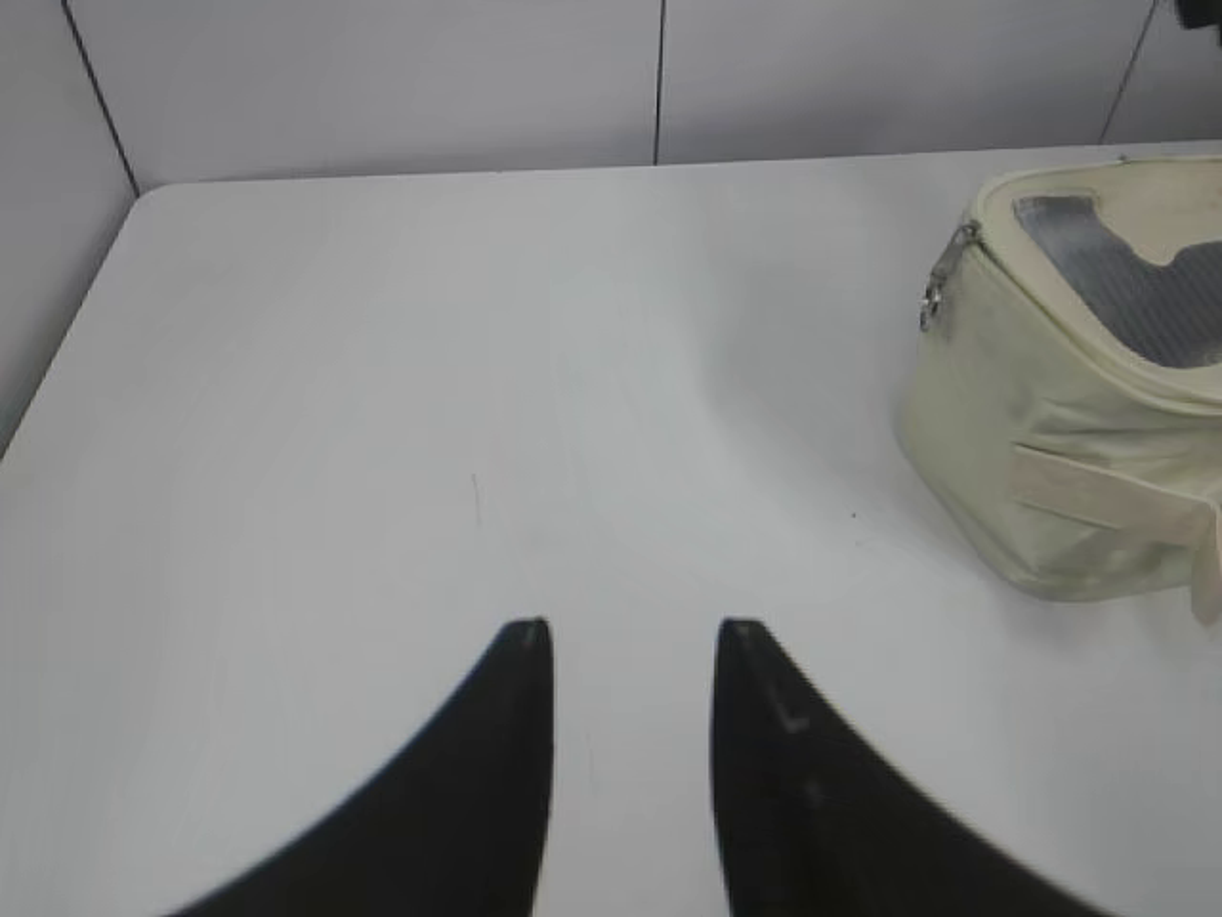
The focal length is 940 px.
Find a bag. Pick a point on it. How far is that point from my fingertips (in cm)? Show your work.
Where the fingertips would meet: at (632, 705), depth ≈ 12.0 cm
Bag: at (1058, 419), depth ≈ 37.6 cm
Ahead = object depth - fingertip depth = 37.6 - 12.0 = 25.6 cm
Right of the fingertips ≈ 17.5 cm
Down from the fingertips ≈ -3.9 cm
Total distance = √(ahead² + right² + down²) = √(25.6² + 17.5² + (-3.9)²) = 31.3 cm
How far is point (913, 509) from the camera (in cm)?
47.8
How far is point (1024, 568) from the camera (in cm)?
43.1
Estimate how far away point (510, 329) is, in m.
0.588
